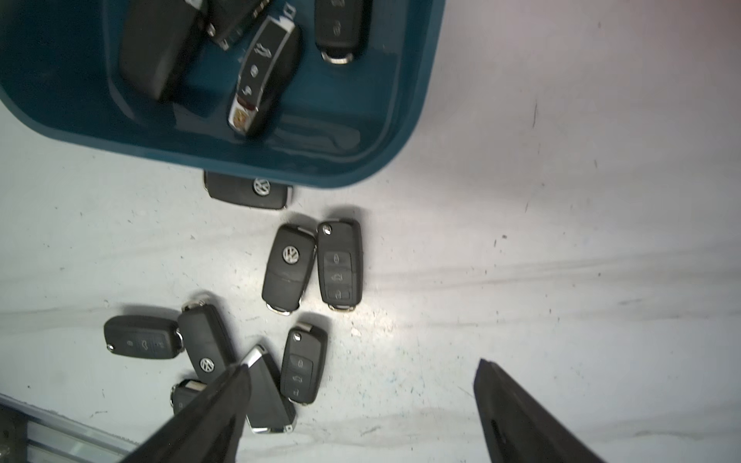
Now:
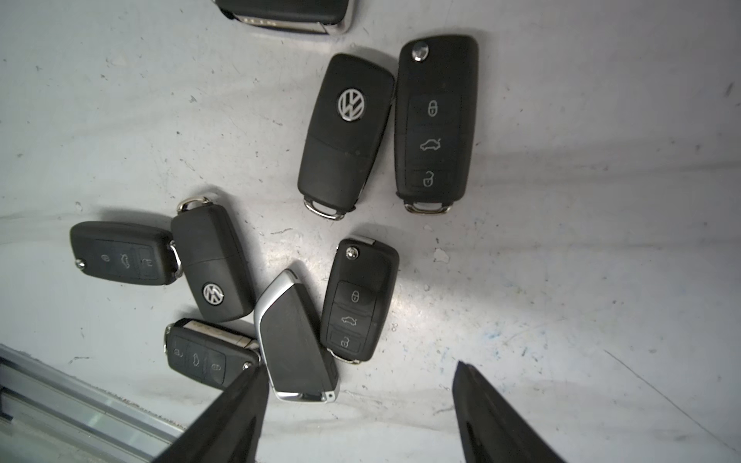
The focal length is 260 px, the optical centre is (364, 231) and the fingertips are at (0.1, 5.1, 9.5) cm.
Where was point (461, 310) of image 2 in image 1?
[371, 365]
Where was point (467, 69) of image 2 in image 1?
[353, 238]
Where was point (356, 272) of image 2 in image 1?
[300, 348]
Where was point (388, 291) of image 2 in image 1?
[323, 358]
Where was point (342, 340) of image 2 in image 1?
[294, 391]
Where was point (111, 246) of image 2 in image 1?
[135, 335]
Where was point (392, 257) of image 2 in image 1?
[323, 338]
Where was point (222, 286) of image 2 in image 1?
[213, 359]
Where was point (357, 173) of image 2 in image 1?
[296, 291]
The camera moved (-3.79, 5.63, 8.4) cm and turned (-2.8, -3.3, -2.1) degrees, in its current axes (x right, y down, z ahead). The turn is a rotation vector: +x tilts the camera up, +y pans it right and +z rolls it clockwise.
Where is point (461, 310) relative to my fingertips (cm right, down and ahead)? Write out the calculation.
In image 1: (371, 365)
Lens distortion: small
With the camera's turn undone = (371, 365) rotated by (2.8, 3.3, 2.1) degrees = (381, 350)
Disparity in x = 381 - 461 = -80 px
Pixels from centre = 381 - 364 = 17 px
Depth = (focal length * move right - pixels from centre * move ahead) / disparity = (260 * (-3.79) - 17 * 8.4) / (-80) = (-985.4 - 142.8) / (-80) = -1128.2 / (-80) = 14.1 cm
Right of the camera: about 5.3 cm
Down from the camera: about 4.0 cm
From the fingertips = (right, down, depth) - fingertips = (5.3, 4.0, 14.1) - (0.1, 5.1, 9.5) = (5.2, -1.1, 4.6) cm
Between the fingers? no
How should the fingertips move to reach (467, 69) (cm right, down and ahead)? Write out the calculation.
In image 1: (353, 238)
Lens distortion: small
With the camera's turn undone = (353, 238) rotated by (2.8, 3.3, 2.1) degrees = (368, 225)
Disparity in y = 225 - 69 = 156 px
Pixels from centre = 225 - 231 = -6 px
Depth = (focal length * move down - pixels from centre * move ahead) / disparity = (260 * 5.63 - (-6) * 8.4) / 156 = (1463.8 - (-50.4)) / 156 = 1514.2 / 156 = 9.7 cm
Right of the camera: about 3.9 cm
Down from the camera: about -5.6 cm
From the fingertips = (right, down, depth) - fingertips = (3.9, -5.6, 9.7) - (0.1, 5.1, 9.5) = (3.8, -10.7, 0.2) cm
Between the fingers? no
